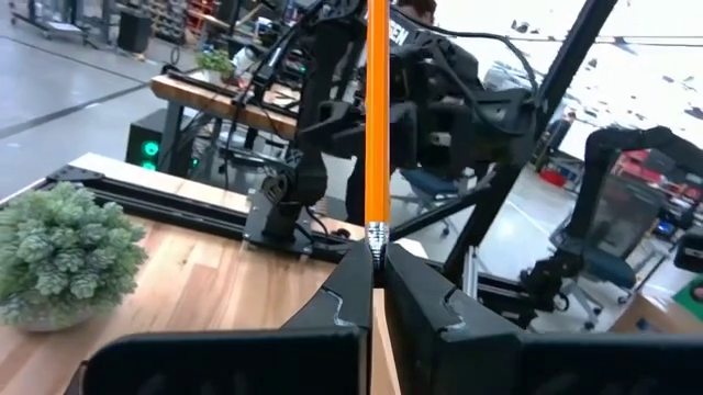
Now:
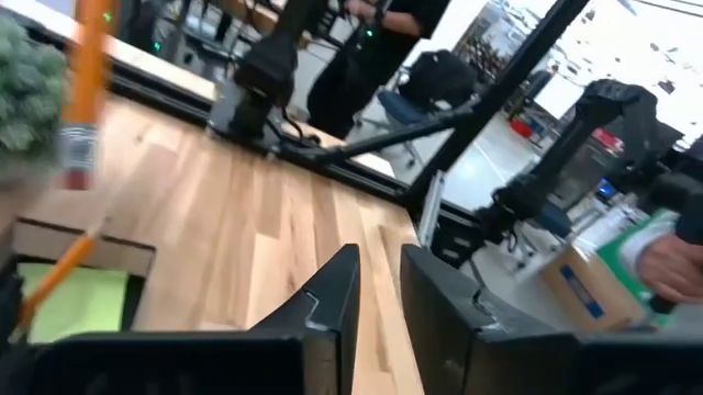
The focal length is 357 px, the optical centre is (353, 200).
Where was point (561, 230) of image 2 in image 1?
[625, 280]
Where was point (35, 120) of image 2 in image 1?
[100, 268]
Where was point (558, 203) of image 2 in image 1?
[612, 250]
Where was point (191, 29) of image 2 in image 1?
[223, 142]
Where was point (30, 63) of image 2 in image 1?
[97, 221]
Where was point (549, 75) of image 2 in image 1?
[568, 122]
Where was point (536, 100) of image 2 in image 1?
[560, 148]
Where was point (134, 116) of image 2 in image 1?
[178, 241]
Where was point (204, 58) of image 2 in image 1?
[236, 165]
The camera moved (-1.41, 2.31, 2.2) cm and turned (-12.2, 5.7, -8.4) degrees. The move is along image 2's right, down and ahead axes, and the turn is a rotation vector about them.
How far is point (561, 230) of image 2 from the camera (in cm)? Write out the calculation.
In image 1: (625, 280)
Lens distortion: small
With the camera's turn undone = (625, 280) rotated by (12.2, -5.7, 8.4) degrees = (557, 233)
Shift in x = 557 − 561 = -4 px, too small to triangulate
Estimated depth ≈ 262.5 cm
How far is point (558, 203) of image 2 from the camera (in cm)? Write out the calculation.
In image 1: (612, 250)
Lens distortion: small
With the camera's turn undone = (612, 250) rotated by (12.2, -5.7, 8.4) degrees = (554, 205)
Shift in x = 554 − 558 = -4 px, too small to triangulate
Estimated depth ≈ 294.1 cm
